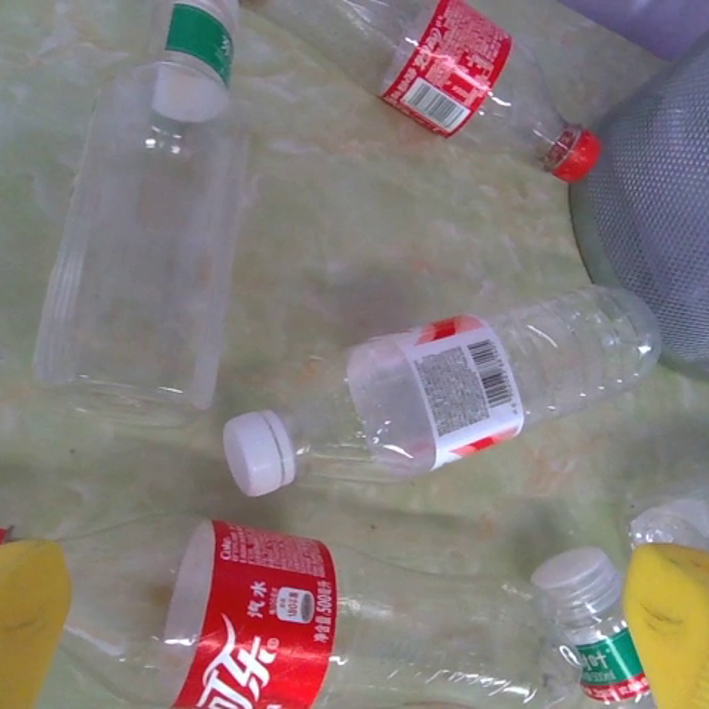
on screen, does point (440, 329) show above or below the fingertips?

In the shot, point (440, 329) is above the fingertips.

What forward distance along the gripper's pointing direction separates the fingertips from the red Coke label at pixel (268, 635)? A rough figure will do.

Still 49 millimeters.

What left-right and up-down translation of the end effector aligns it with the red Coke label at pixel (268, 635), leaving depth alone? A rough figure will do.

Move 25 millimeters to the left and 98 millimeters down to align with the red Coke label at pixel (268, 635).

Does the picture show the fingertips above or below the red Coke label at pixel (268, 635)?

The fingertips appear above the red Coke label at pixel (268, 635) in the picture.

